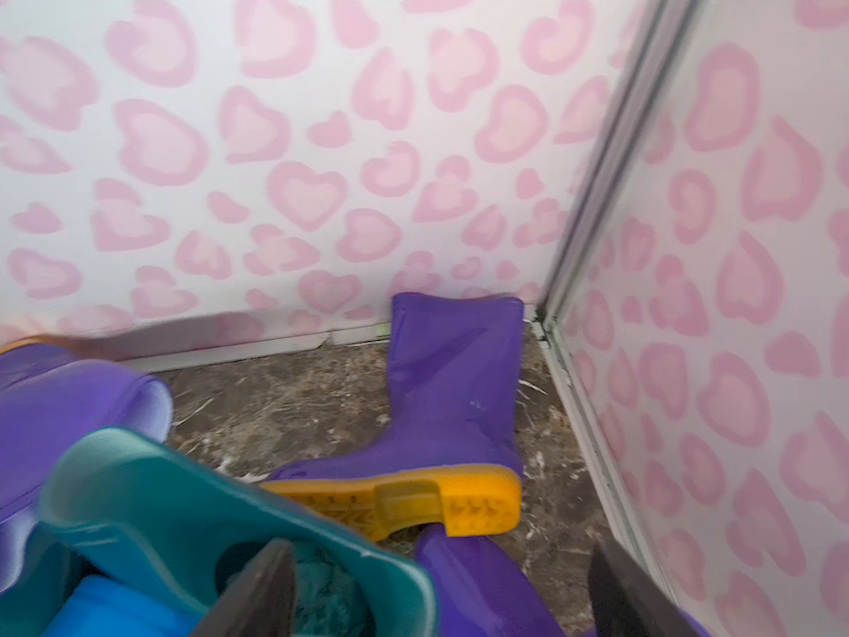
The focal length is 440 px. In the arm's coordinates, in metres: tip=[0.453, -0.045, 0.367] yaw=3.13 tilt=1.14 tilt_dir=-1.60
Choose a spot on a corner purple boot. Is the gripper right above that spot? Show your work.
Corner purple boot: at (455, 388)
Where the gripper would land: (429, 616)
Offset right in the image: about 0.029 m
Offset up in the image: about 0.209 m
Image right, in the arm's axes = (cos(yaw), sin(yaw)) = (cos(3.13), sin(3.13)) = (-1.000, 0.012)
Image up, in the arm's axes = (-sin(yaw), cos(yaw)) = (-0.012, -1.000)
Move = offset right * image right + offset up * image up = 0.029 * (-1.000, 0.012) + 0.209 * (-0.012, -1.000) = (-0.032, -0.209) m
Goal = tip + move = (0.453, -0.045) + (-0.032, -0.209) = (0.421, -0.254) m
Length of the move = sqrt((-0.032)^2 + (-0.209)^2) = 0.211 m
Lined up (within 0.02 m)? 0.211 >= 0.02, so no
